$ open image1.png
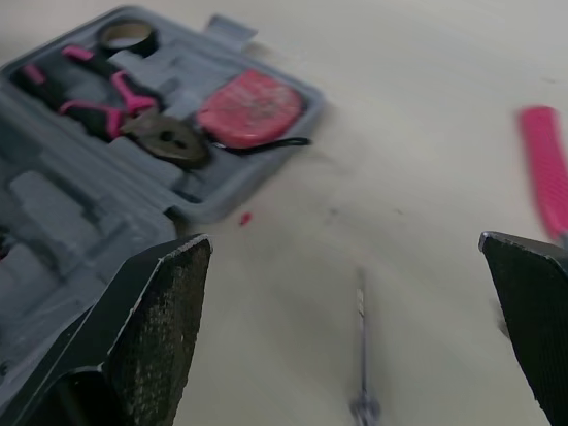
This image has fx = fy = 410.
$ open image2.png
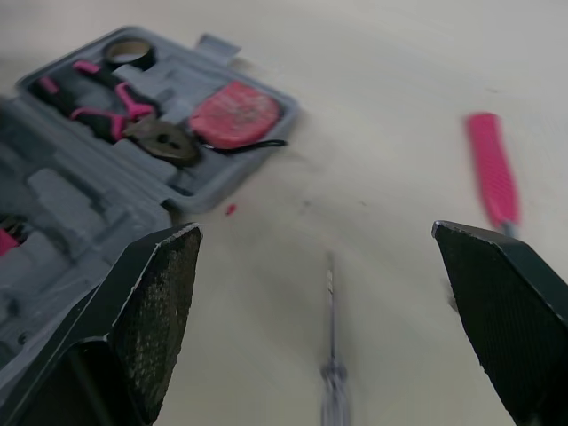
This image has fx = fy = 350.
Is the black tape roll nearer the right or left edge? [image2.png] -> Left.
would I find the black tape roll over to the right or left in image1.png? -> Left.
